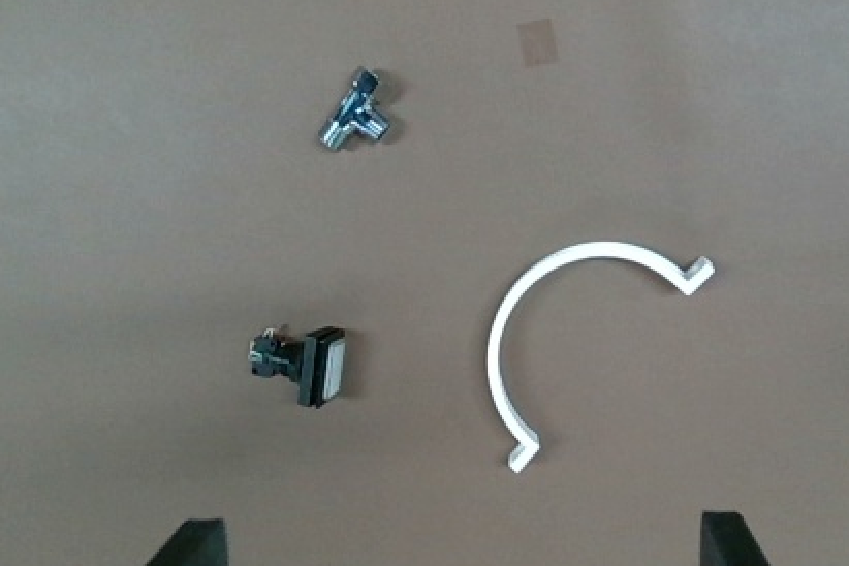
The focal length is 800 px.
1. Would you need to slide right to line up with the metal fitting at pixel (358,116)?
no
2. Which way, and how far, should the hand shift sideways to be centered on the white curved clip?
0.125m to the right
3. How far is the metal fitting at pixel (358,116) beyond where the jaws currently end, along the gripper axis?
around 0.386m
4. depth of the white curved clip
around 0.543m
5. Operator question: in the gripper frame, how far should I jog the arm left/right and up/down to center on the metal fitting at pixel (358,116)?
0.098m to the left, 0.105m up
